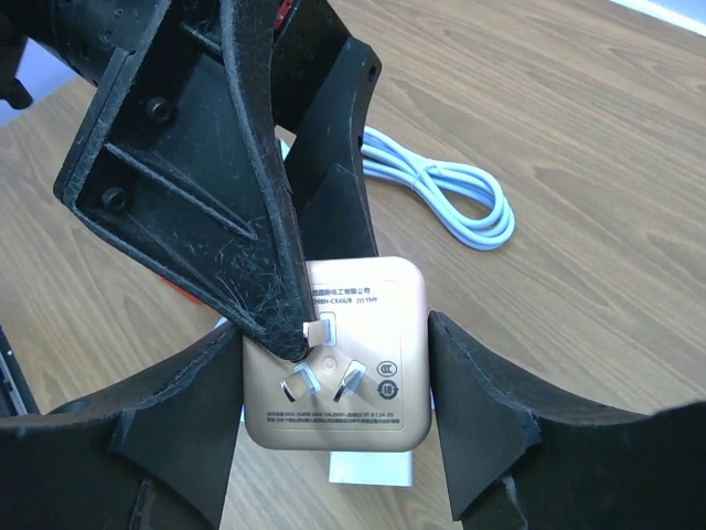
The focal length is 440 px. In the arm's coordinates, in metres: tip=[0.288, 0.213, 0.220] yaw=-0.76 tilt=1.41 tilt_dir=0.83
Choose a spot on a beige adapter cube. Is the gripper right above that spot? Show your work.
Beige adapter cube: pixel (371, 298)
Spot straight below the gripper: (339, 324)
Error right in the image: about 0.014 m
Error up in the image: about -0.002 m
Image right, in the arm's axes = (cos(yaw), sin(yaw)) = (cos(-0.76), sin(-0.76)) = (0.725, -0.689)
Image up, in the arm's axes = (-sin(yaw), cos(yaw)) = (0.689, 0.725)
Move = error right * image right + error up * image up = 0.014 * (0.725, -0.689) + (-0.002) * (0.689, 0.725) = (0.009, -0.011) m
Goal = tip + move = (0.288, 0.213) + (0.009, -0.011) = (0.297, 0.202) m
Distance to move = sqrt(0.009^2 + (-0.011)^2) = 0.014 m
Lined up (within 0.02 m)? 0.014 < 0.02, so yes
